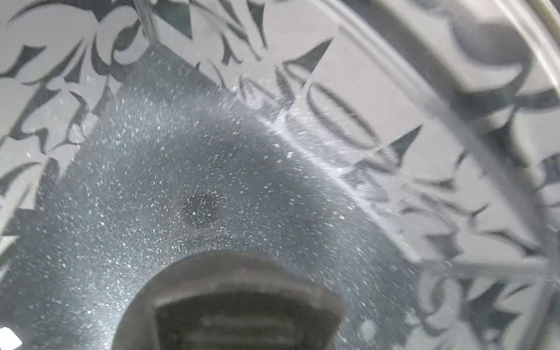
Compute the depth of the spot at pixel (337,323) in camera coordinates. The camera is 7.8 centimeters from the spot at pixel (337,323).
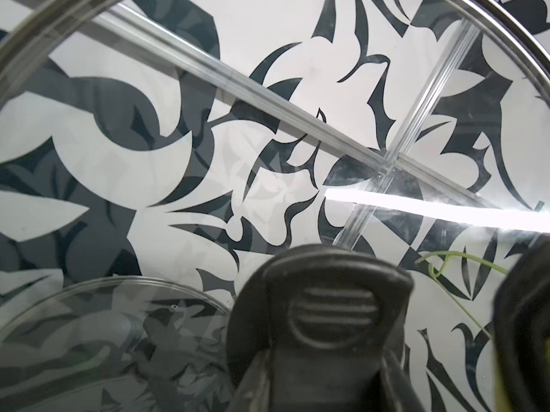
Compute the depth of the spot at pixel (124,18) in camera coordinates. The camera is 35.3 centimeters from the spot at pixel (124,18).
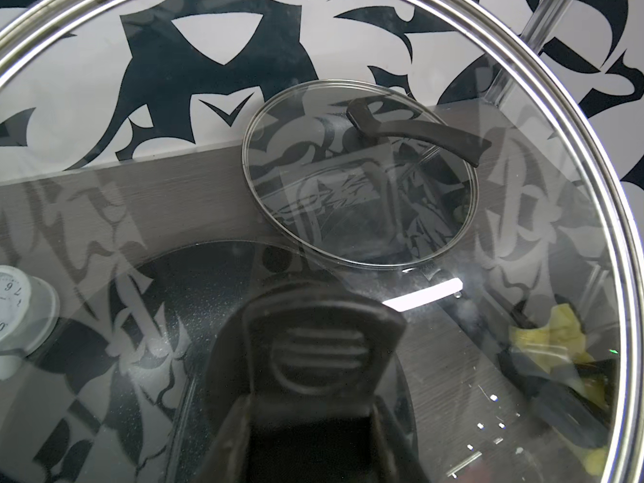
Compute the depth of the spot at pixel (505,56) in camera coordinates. The camera is 14.2 centimeters from the spot at pixel (505,56).
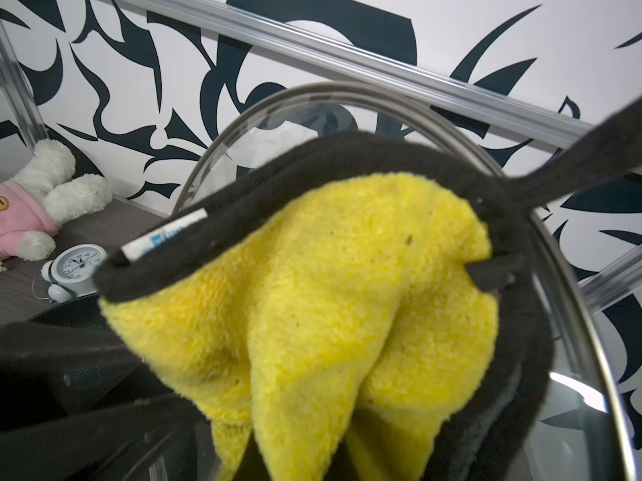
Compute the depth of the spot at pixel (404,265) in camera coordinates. The camera is 6.5 centimeters from the spot at pixel (404,265).
